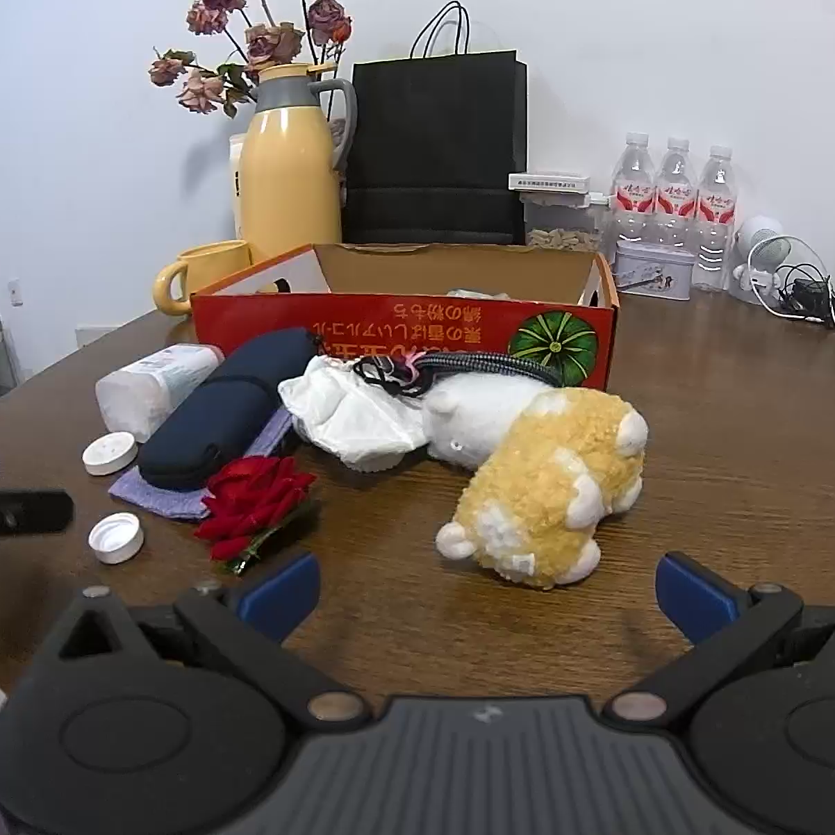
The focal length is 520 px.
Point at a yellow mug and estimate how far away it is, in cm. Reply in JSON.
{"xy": [204, 265], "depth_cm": 53.2}
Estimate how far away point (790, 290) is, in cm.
67.8
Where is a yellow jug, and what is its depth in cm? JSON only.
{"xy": [289, 171], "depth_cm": 55.4}
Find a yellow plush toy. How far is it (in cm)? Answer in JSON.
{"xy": [567, 466], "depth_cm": 19.5}
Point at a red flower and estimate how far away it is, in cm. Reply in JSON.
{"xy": [254, 491], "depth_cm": 20.7}
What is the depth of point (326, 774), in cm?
4.3
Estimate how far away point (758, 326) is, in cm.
57.0
